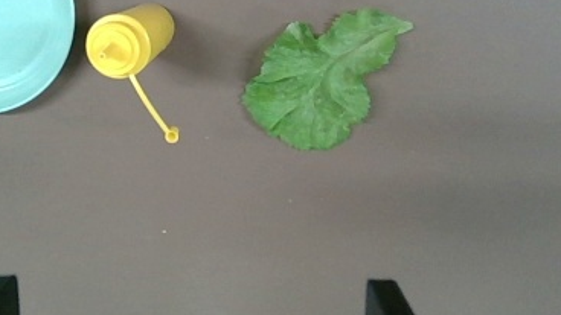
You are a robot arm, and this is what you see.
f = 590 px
Operator: From the camera's view, which way should the yellow squeeze bottle at column 127, row 44 not be slid if it is meant to get closer to the green lettuce leaf at column 326, row 79 sideways: right or left?
Robot: left
Operator: Counting objects from the left edge of the photo, would the green lettuce leaf at column 326, row 79 be counted before the yellow squeeze bottle at column 127, row 44?
Robot: no
